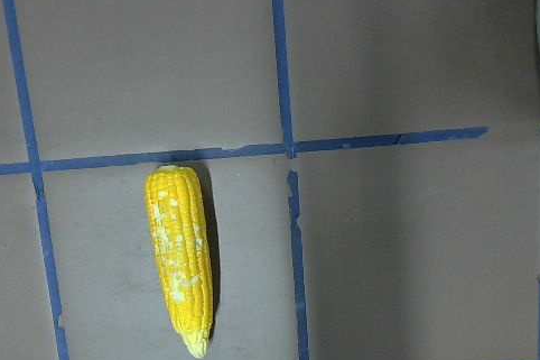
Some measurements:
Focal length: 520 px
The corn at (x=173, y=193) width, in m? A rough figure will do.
Looks like 0.04 meters.

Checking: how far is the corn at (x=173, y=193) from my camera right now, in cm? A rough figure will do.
I'd estimate 44 centimeters.

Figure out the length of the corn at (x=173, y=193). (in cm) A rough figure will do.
It's about 18 centimeters long.

